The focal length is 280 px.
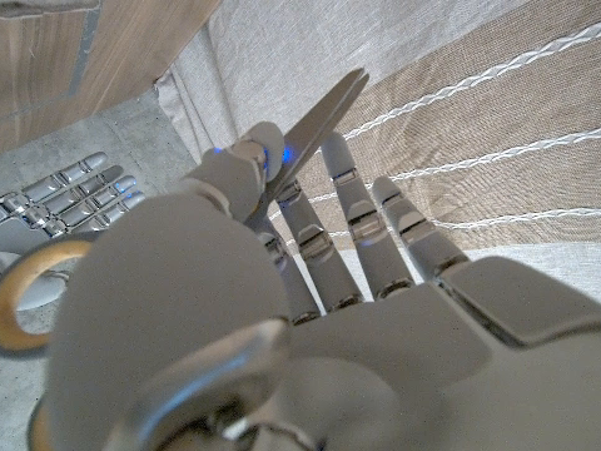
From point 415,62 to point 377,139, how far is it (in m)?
0.137

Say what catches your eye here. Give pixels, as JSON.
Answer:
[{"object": "tan ring", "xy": [13, 295]}, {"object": "scissors", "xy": [317, 119]}]

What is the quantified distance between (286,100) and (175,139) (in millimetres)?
464

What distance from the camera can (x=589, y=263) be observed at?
409 mm

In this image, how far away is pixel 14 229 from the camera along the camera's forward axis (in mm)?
332

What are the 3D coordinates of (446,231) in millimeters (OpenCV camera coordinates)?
(283, 10, 526)

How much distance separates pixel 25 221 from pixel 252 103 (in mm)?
448

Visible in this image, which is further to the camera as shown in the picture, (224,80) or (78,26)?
(224,80)

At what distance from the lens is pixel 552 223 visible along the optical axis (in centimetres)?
40.7

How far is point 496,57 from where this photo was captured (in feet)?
1.120

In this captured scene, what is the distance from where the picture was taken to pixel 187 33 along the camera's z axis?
0.589 meters

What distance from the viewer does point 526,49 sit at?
0.321 meters

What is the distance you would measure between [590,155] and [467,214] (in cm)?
16.9

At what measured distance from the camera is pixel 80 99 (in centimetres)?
59.7

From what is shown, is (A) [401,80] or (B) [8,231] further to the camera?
(A) [401,80]

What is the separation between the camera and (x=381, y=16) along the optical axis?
404 millimetres

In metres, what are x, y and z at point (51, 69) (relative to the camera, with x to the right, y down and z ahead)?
(-0.355, -0.206, 0.425)

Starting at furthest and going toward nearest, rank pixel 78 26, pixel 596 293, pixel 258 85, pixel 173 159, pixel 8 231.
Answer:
1. pixel 173 159
2. pixel 258 85
3. pixel 596 293
4. pixel 78 26
5. pixel 8 231
